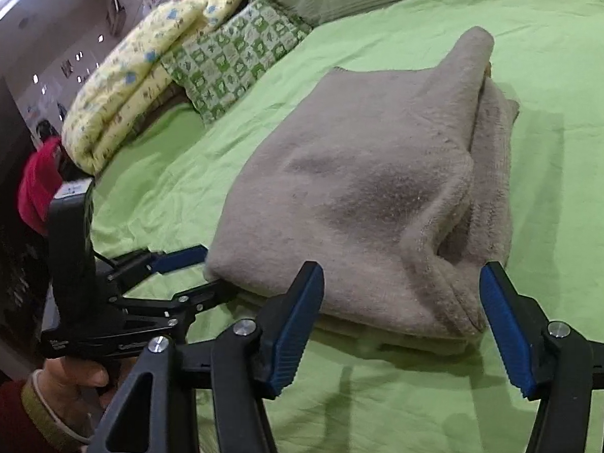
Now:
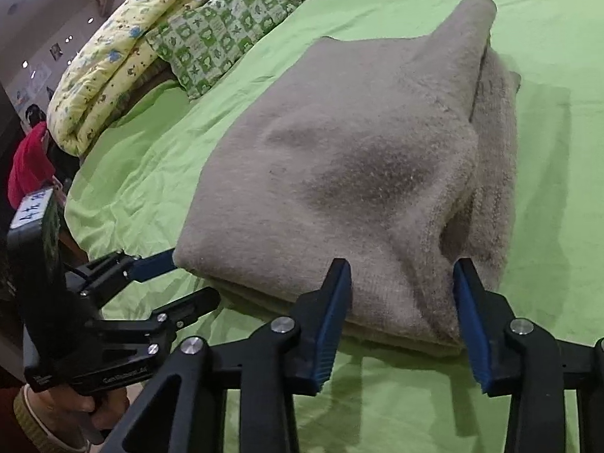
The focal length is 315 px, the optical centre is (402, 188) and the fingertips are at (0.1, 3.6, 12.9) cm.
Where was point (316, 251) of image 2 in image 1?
[335, 265]
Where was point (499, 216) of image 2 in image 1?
[493, 227]
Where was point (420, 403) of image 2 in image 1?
[428, 400]
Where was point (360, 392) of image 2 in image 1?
[373, 390]
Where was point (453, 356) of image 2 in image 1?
[457, 355]
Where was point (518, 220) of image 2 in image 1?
[515, 234]
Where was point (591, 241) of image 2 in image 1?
[578, 252]
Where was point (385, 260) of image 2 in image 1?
[394, 269]
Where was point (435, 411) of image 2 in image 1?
[442, 406]
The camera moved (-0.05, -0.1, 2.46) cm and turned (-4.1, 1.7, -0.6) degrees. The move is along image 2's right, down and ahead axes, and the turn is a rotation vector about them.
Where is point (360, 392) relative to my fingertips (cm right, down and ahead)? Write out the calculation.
In image 1: (373, 390)
Lens distortion: noticeable, but triangulation still works here
With the camera's turn undone = (373, 390) rotated by (4.1, -1.7, 0.6) degrees = (363, 360)
Disparity in y = 360 − 392 = -32 px
Pixels from centre = 360 − 188 = 172 px
Depth = (focal length × move down − pixels from centre × move ahead) ÷ disparity = (315 × (-0.1) − 172 × 2.46) ÷ (-32) = (-31.5 − 423.12) ÷ (-32) = -454.62 ÷ (-32) = 14.2 cm
Right of the camera ≈ -2.2 cm
Down from the camera ≈ 11.0 cm
From the fingertips = (right, down, depth) − fingertips = (-2.2, 11.0, 14.2) − (0.1, 3.6, 12.9) = (-2.3, 7.4, 1.3) cm
If I closed now, would that point be between the fingertips? no
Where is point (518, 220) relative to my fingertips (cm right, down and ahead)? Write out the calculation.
In image 1: (515, 234)
Lens distortion: small
With the camera's turn undone = (515, 234) rotated by (4.1, -1.7, 0.6) degrees = (503, 212)
Disparity in x = 503 − 518 = -15 px
Pixels from centre = 503 − 402 = 101 px
Depth = (focal length × move right − pixels from centre × move ahead) ÷ disparity = (315 × (-0.05) − 101 × 2.46) ÷ (-15) = (-15.75 − 248.46) ÷ (-15) = -264.21 ÷ (-15) = 17.6 cm
Right of the camera ≈ 6.9 cm
Down from the camera ≈ 1.9 cm
From the fingertips = (right, down, depth) − fingertips = (6.9, 1.9, 17.6) − (0.1, 3.6, 12.9) = (6.8, -1.7, 4.7) cm
If I closed now, would that point be between the fingertips? no
